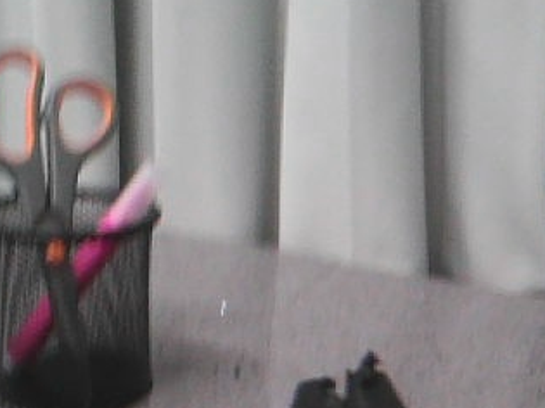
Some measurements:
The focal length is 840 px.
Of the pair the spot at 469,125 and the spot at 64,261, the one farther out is the spot at 469,125.
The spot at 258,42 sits 71.5 centimeters from the camera.
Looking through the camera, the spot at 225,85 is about 71.7 centimeters away.
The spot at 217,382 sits 47.3 centimeters from the camera.
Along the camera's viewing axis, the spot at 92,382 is 42.8 centimeters out.
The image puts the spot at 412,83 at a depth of 65.7 centimeters.
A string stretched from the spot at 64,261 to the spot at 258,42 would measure 35.3 centimeters.
